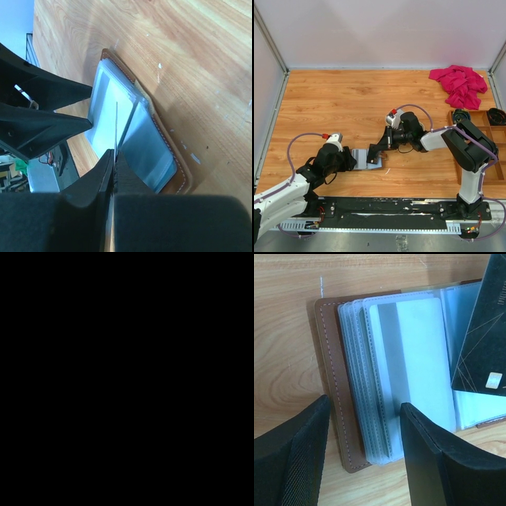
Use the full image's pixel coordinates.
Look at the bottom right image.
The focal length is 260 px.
Q1. I want the one farther from the camera, the dark rectangular plastic VIP card at (501, 357) or the open brown leather card holder at (332, 366).
A1. dark rectangular plastic VIP card

Q2. For this image, determine the depth of the surface at (398, 282). Give it in cm. Digits only.
A2. 16.7

Q3. If you measured straight from the open brown leather card holder at (332, 366) to the dark rectangular plastic VIP card at (501, 357) with a ruler, what would you get, in cm? Digits only.
A3. 10.6

Q4. Measure the straight-line distance from the surface at (456, 359) to the surface at (487, 305). Give it in cm. Digits only.
A4. 3.9

Q5. What's the camera's distance to the surface at (441, 468), in cm? Digits only.
A5. 7.0

Q6. Depth of the surface at (487, 305) from the viewer, in cm? Digits only.
A6. 15.7

Q7. how far away is the surface at (441, 468) from the surface at (265, 372)
Give it in cm. Digits only.
A7. 10.5

Q8. How far does the camera sit from the surface at (435, 446), in cm? Digits only.
A8. 8.6

